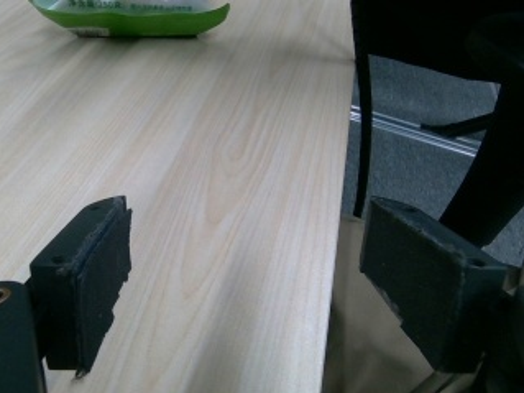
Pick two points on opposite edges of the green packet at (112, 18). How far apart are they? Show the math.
True size ≈ 13.7 cm
Edges: (46, 18), (225, 18)
Size in pixels = 225 - 46 = 179 px
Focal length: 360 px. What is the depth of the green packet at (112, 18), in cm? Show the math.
Depth = focal length * true size / size in pixels = 360 * 13.7 / 179 = 27.6 cm
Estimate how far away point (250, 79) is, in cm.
28.3
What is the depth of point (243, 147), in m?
0.236
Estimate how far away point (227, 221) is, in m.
0.199
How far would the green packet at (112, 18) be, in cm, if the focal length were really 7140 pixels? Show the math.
Depth = focal length * true size / size in pixels = 7140 * 13.7 / 179 = 546.5 cm
